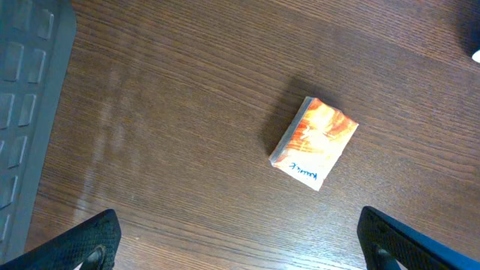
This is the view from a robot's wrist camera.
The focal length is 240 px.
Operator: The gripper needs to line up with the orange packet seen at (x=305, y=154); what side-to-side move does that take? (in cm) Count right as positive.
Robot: +6.0
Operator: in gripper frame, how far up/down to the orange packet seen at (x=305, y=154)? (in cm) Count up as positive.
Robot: -4.2
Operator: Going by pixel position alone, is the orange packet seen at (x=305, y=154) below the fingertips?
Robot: no
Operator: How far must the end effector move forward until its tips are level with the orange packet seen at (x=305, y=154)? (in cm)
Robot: 12.1
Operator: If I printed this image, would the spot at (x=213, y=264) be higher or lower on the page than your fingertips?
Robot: lower
